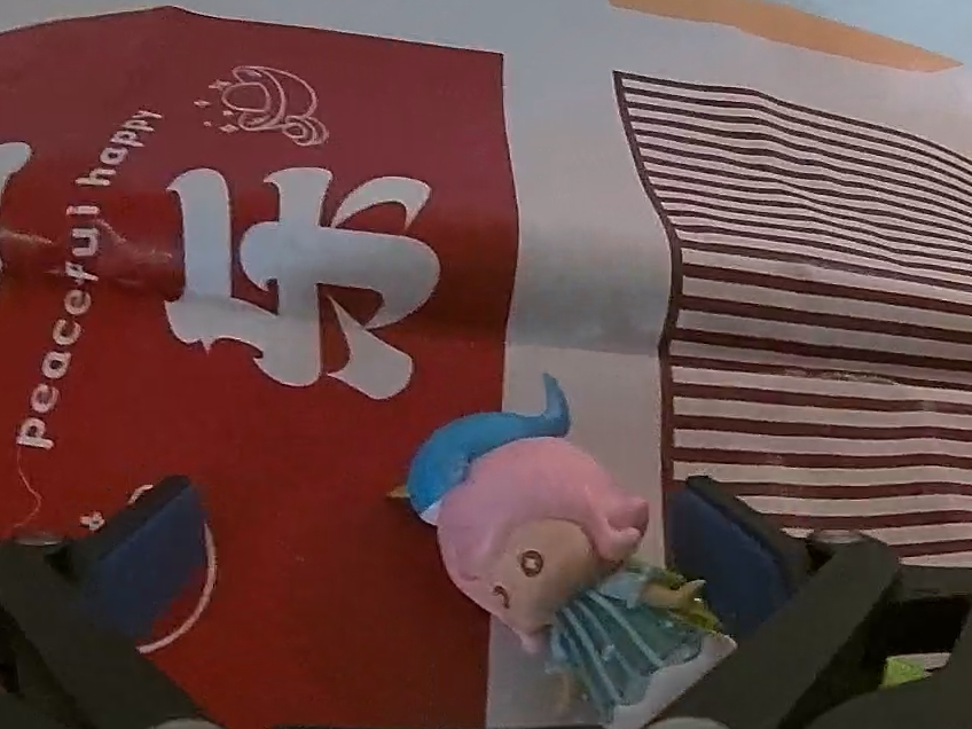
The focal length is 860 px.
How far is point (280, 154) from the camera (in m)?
0.211
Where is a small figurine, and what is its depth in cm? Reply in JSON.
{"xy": [539, 535], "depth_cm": 14.2}
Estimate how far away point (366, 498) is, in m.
0.170
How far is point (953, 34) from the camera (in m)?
1.023
